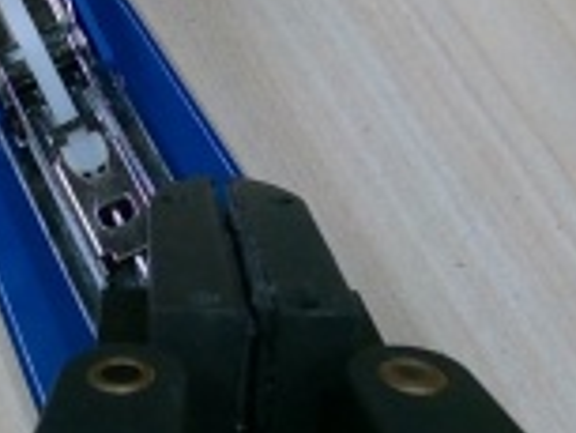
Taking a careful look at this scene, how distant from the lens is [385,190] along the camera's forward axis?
0.174 m

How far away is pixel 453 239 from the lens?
17.2 centimetres

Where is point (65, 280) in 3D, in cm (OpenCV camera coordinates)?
(-4.1, 1.2, 14.7)

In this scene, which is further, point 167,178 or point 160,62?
point 160,62

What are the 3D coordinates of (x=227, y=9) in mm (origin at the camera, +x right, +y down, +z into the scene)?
(-14, -47, 183)

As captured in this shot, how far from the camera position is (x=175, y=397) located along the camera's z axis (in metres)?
0.068

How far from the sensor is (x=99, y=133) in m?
0.141

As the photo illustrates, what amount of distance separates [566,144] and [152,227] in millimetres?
116

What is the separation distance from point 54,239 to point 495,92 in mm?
99

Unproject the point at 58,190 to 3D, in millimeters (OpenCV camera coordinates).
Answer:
(-40, -5, 140)

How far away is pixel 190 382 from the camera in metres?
0.079

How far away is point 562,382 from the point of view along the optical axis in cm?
16.6

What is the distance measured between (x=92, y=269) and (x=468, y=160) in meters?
0.086

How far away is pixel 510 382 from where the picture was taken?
165 millimetres

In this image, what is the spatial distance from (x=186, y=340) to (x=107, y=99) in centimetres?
7.9

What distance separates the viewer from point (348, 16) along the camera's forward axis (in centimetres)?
18.6

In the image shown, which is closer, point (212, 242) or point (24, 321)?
point (212, 242)

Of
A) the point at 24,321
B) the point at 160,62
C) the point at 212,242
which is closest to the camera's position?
the point at 212,242

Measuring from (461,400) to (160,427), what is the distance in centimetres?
2.5

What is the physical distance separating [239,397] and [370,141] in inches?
4.10

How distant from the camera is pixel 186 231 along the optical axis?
0.091 meters

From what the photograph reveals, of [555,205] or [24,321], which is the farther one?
[555,205]

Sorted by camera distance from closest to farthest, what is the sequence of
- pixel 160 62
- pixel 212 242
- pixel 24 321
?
pixel 212 242
pixel 24 321
pixel 160 62
